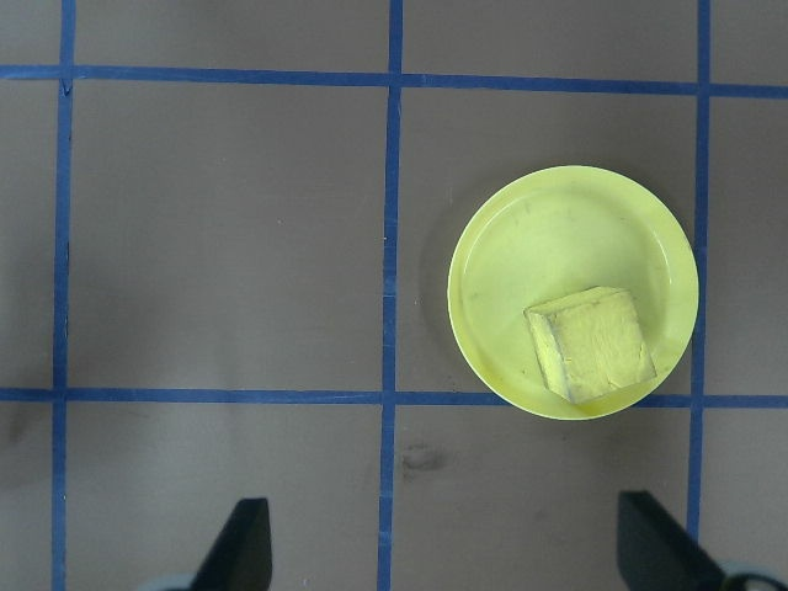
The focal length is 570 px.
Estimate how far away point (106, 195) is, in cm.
41.8
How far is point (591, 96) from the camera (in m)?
0.429
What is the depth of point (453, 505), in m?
0.431
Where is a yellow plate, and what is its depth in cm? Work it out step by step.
Pixel: (564, 230)
Opposite edges: (573, 166), (573, 419)
Size in the image = 419 - 166 = 253 px
True size ≈ 18.4 cm
Distance from the camera = focal length · true size / size in the image = 570 · 18.4 / 253 = 41.5 cm
